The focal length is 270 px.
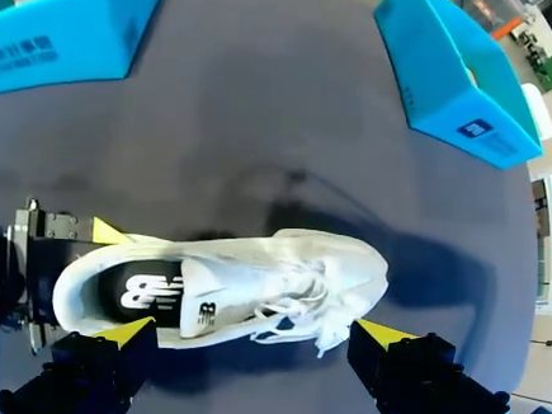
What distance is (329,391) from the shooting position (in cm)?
26.1

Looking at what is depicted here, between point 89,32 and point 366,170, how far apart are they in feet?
1.173

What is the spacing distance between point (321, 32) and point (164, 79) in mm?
264

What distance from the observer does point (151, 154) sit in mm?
253

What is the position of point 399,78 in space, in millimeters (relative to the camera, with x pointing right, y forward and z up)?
(216, 391, 225)

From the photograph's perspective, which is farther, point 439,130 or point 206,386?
point 439,130

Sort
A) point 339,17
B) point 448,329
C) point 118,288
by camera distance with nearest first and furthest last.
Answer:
point 118,288
point 448,329
point 339,17

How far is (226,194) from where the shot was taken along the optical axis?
0.269 metres

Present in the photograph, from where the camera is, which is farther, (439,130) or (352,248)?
(439,130)

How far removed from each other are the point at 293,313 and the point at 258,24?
0.381 meters

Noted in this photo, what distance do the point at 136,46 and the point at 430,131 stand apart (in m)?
0.453

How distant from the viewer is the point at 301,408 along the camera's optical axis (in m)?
0.247

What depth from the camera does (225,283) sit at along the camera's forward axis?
0.153 metres

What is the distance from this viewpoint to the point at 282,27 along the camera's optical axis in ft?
1.128

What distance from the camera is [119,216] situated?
0.760 ft

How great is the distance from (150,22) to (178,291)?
35.8 cm

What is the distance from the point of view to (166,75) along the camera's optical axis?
10.81 inches

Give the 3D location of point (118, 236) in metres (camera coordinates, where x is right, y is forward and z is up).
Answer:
(-0.126, 0.187, -0.022)

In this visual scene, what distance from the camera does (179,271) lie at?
0.204 metres

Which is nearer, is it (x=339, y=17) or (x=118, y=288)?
(x=118, y=288)

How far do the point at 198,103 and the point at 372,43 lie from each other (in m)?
0.344

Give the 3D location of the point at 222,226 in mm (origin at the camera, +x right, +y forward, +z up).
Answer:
(-53, 262, -19)

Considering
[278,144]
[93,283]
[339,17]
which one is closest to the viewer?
[93,283]
